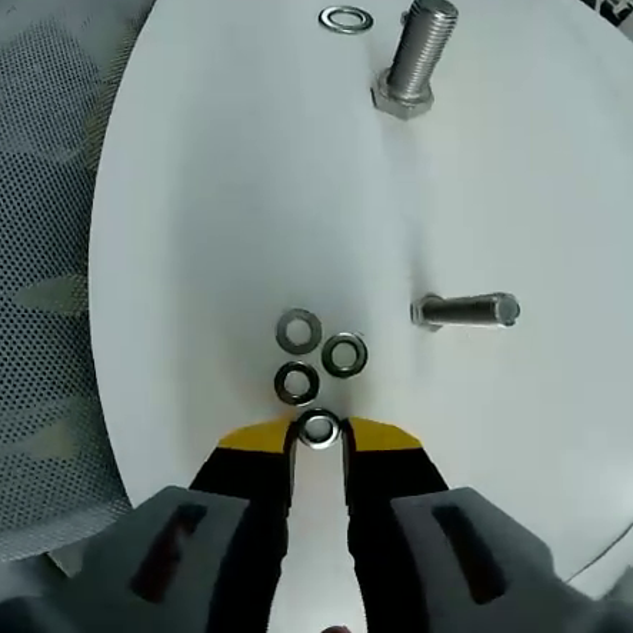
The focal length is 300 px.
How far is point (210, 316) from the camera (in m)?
0.13
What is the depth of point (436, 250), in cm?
12.8
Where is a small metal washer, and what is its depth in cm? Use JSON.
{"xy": [342, 339], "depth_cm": 12.5}
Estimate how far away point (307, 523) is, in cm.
11.8
